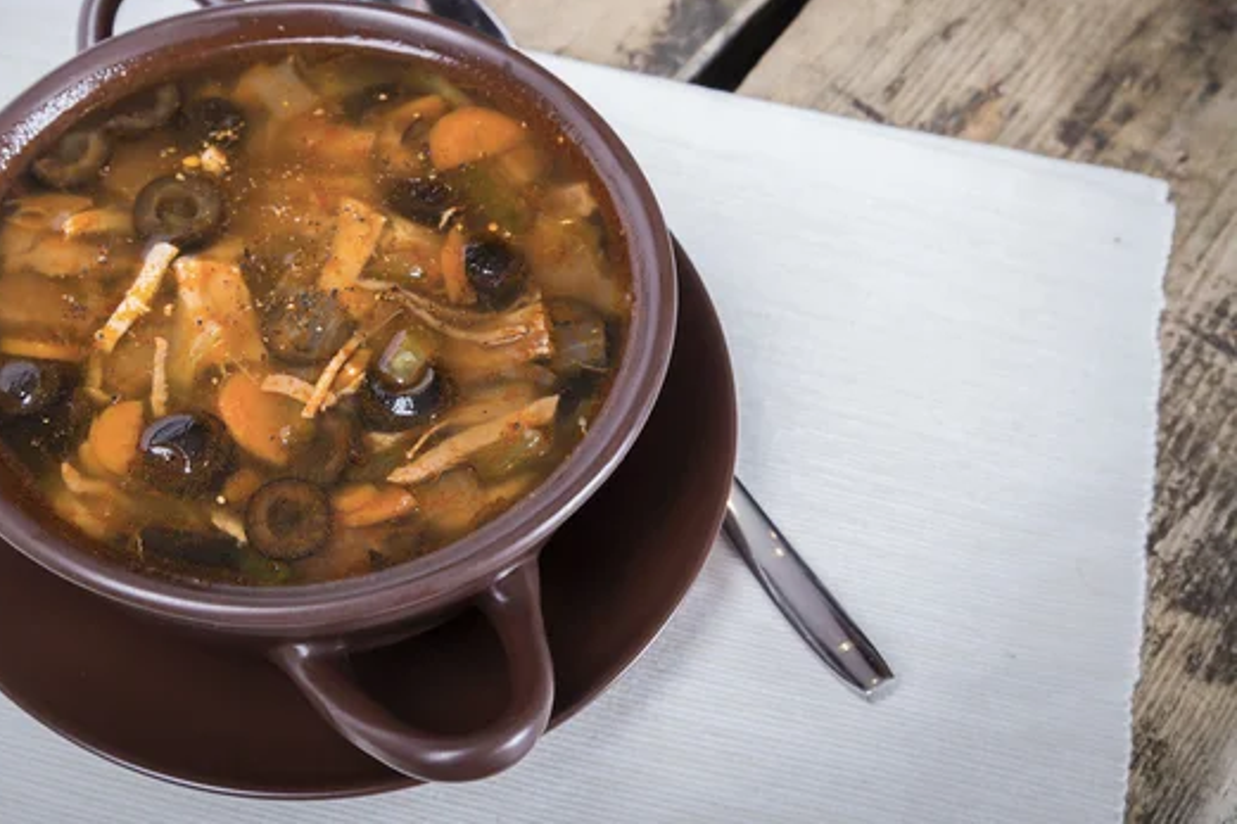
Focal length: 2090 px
Judging by the image, how wide do you think the brown glazed bowl is (centimetres)?
15.4
Along its longest axis, how long is the carrot slice at (x=473, y=136) (centimetres)?
1.9
Roughly how long would you say the shredded meat at (x=476, y=321) is (centimetres)?
3.9
